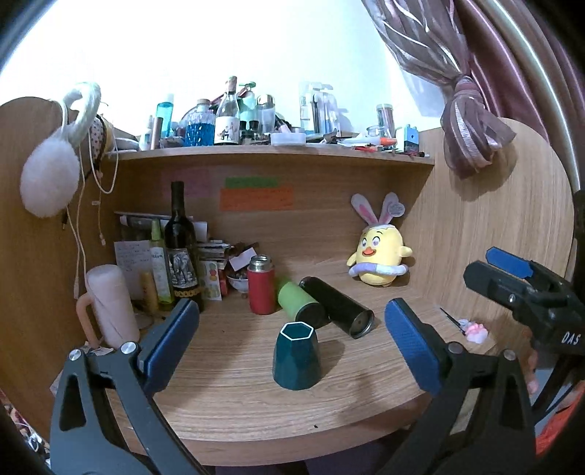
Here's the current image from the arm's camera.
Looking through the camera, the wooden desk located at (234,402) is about 0.238 m away.
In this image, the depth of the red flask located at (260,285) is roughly 0.460 m.
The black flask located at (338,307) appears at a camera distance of 0.413 m.
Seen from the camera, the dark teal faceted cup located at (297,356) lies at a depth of 0.262 m.
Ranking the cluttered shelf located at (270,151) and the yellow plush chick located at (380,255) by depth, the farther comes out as the yellow plush chick.
